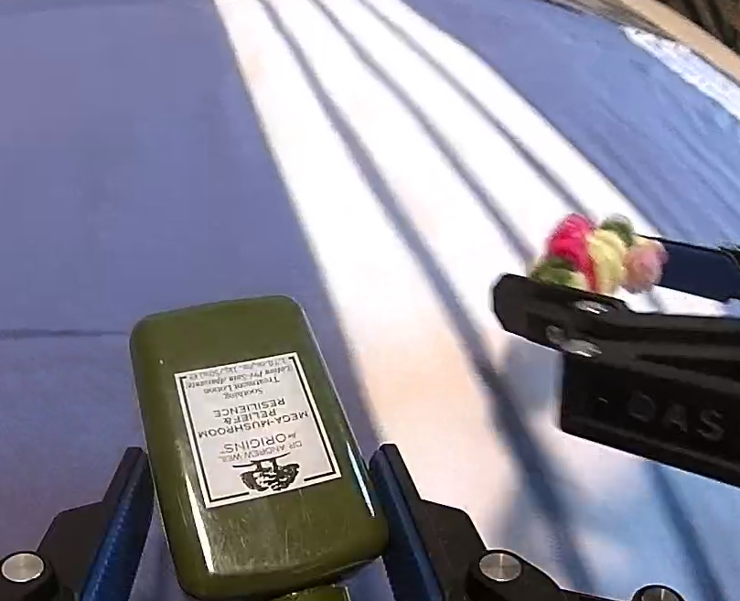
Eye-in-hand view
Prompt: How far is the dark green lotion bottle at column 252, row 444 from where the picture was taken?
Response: 3.9in

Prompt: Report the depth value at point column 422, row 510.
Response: 3.7in

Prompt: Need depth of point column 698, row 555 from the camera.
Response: 6.3in

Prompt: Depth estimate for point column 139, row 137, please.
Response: 10.7in

